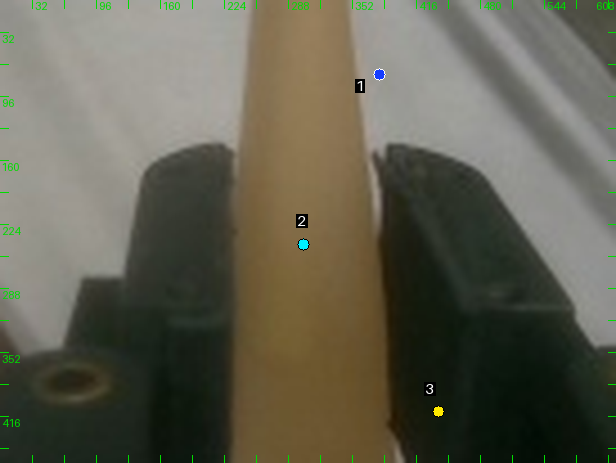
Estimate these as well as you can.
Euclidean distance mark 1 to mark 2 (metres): 0.13
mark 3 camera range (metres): 0.08
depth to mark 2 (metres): 0.08
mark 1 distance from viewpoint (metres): 0.21
